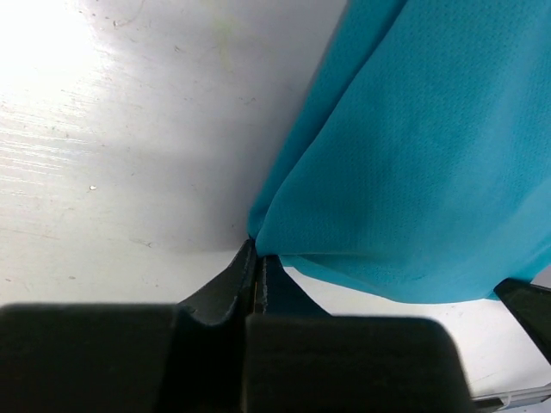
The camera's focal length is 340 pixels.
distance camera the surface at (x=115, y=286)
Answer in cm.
14.8 cm
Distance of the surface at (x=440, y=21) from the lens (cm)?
10.0 cm
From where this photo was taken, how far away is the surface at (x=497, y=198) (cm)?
15.9 cm
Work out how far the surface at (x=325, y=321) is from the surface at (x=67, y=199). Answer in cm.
11.3 cm
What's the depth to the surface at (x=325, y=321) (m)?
0.032 m
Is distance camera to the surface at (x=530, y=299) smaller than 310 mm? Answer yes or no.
Yes
